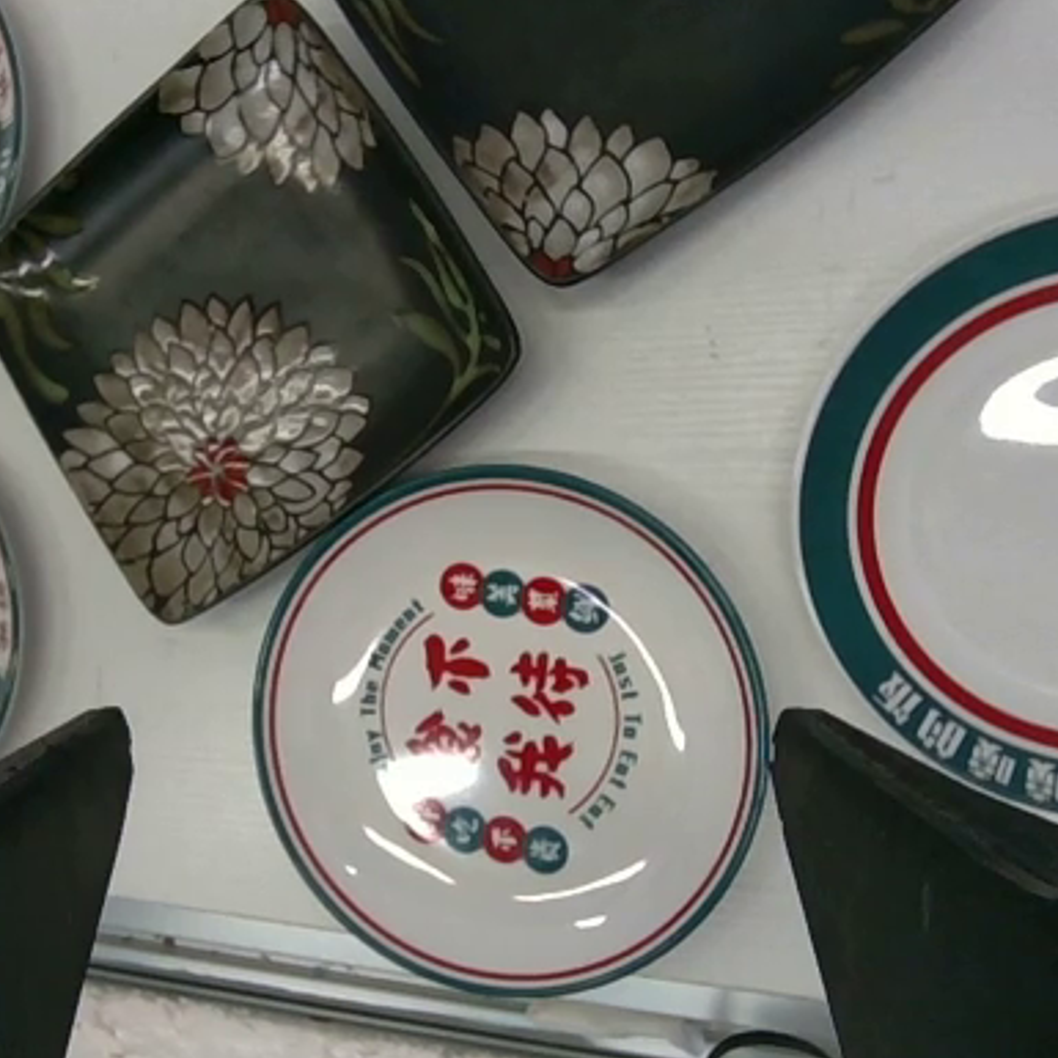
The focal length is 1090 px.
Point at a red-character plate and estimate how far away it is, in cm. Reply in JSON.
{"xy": [507, 729], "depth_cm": 41.7}
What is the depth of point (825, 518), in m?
0.372
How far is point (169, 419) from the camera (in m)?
0.450
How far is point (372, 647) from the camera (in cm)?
43.2
